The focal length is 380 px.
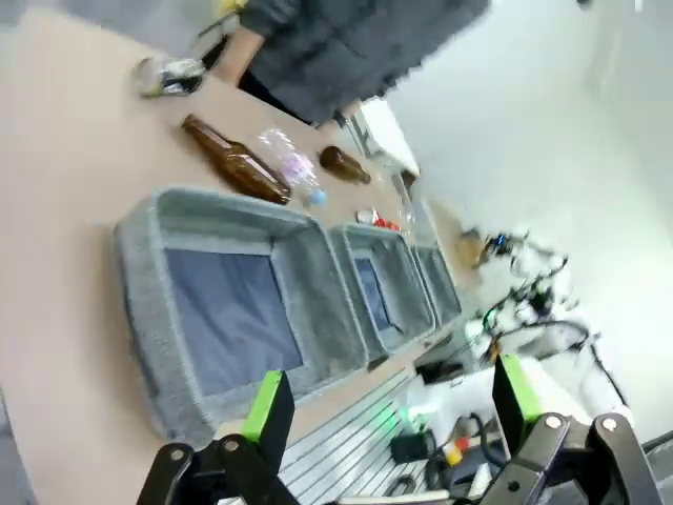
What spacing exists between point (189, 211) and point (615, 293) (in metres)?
3.664

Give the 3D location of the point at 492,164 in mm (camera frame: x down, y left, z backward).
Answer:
(-1162, -1602, -3776)

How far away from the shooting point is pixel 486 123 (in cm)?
386.9

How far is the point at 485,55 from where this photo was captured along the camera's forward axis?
9.864 feet

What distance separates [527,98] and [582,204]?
1.288m

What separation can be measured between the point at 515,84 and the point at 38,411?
4199 mm

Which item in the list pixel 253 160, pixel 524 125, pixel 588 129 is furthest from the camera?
pixel 524 125

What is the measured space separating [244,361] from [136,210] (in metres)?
0.211

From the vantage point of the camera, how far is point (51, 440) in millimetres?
207

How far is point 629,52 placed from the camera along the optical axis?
6.819 ft

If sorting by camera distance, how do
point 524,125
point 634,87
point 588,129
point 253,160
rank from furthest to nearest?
point 524,125 → point 588,129 → point 634,87 → point 253,160

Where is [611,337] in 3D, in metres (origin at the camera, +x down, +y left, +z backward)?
(0.593, -2.452, -2.854)

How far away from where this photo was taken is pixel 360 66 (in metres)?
0.737

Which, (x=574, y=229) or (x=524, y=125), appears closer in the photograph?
(x=574, y=229)

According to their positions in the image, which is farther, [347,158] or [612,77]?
[612,77]

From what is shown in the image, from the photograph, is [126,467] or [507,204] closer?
[126,467]

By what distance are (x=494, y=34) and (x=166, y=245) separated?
3.535 metres

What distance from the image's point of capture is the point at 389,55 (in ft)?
2.410

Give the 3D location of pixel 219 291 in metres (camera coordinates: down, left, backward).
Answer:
(0.023, 0.146, -0.427)

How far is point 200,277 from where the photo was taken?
408 mm

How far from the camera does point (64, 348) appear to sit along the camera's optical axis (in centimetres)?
24.9

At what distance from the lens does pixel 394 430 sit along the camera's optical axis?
96.8 cm

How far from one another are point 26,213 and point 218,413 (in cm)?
26.9
